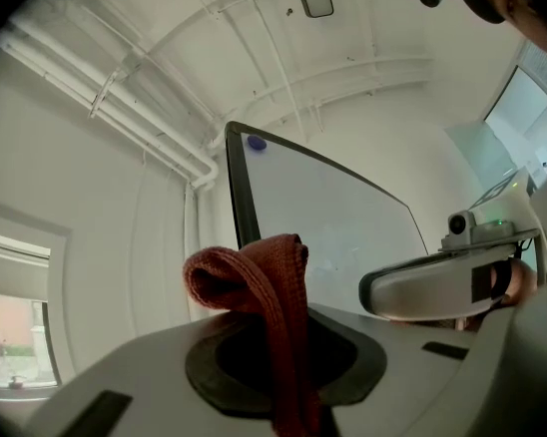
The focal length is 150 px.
1. How far back from the lens is the point at (196, 128)? Measure in centimetres. Reply in plain English.
In camera coordinates, the point at (196, 128) has a depth of 188.5 cm.
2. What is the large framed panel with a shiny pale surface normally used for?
It looks like a whiteboard, which is normally used for writing or drawing with markers that can be wiped off.
3. what is distance of the cloth located at (259, 276) to the camera
Measure in centimetres. Reply in plain English.
The cloth located at (259, 276) lies at roughly 8.1 cm from the camera.
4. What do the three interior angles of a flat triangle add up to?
They add up to 180 degrees.
5. For the log: distance between the cloth located at (259, 276) and the point at (359, 246)? Measure in centimetres. Reply in plain English.
The real-world distance between the cloth located at (259, 276) and the point at (359, 246) is approximately 18.7 cm.
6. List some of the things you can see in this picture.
Reddish cloth, whiteboard, robot arm, window, ceiling pipes
7. Which is the more distant of the point at (359, 246) and the point at (277, 322)? Reply in plain English.
Of the pair the point at (359, 246) and the point at (277, 322), the one farther out is the point at (359, 246).
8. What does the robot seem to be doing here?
It seems to be handling a folded reddish cloth, perhaps to wipe something.
